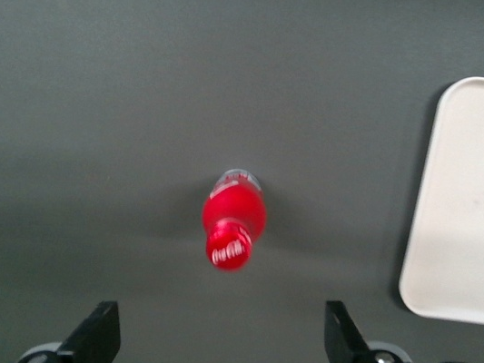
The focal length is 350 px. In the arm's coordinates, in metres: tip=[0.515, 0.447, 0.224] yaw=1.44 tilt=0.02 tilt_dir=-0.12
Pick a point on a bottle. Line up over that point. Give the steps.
Bottle: at (234, 211)
Spot straight below the gripper: (225, 254)
Offset right in the image ≈ 0.005 m
Offset up in the image ≈ 0.020 m
Image right, in the arm's axes = (cos(yaw), sin(yaw)) = (cos(1.44), sin(1.44)) = (0.130, 0.991)
Image up, in the arm's axes = (-sin(yaw), cos(yaw)) = (-0.991, 0.130)
Move = offset right × image right + offset up × image up = 0.005 × (0.130, 0.991) + 0.020 × (-0.991, 0.130) = (-0.019, 0.008) m
Target = tip + move = (0.515, 0.447) + (-0.019, 0.008) = (0.496, 0.455) m
Distance to move = √((-0.019)² + 0.008²) = 0.021 m
Lined up already (within 0.02 m)? 0.021 ≥ 0.02, so no
